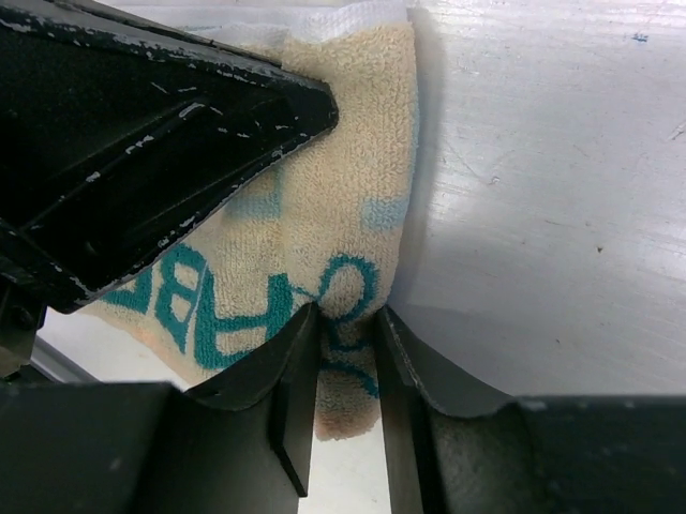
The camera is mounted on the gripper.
How far does the point at <188, 282> lie from the point of view of this shot? Report lengths in mm.
The point at <188, 282> has a depth from the camera of 172 mm.
Say whether the point at <224, 475> sits closer to the lens than the point at <411, 90> does. Write 1 for yes and 0 for no.
1
How far away does the point at <293, 474> sit from the point where this was shot? Report lengths in mm.
Along the camera's viewing axis, the point at <293, 474> is 86 mm out.
I'd like to know how much farther the point at <373, 452> is than the point at <152, 51> from where the camera is. Report lengths in mm.
The difference in camera distance, the point at <373, 452> minus the point at <152, 51>, is 93 mm.
Find the depth of the point at <497, 486>. Report lengths in mm.
Judging by eye, the point at <497, 486> is 38 mm from the camera.
Give me the direct distance from the point at <224, 475> to the point at <152, 51>. Report lengths in mm.
The point at <224, 475> and the point at <152, 51> are 84 mm apart.
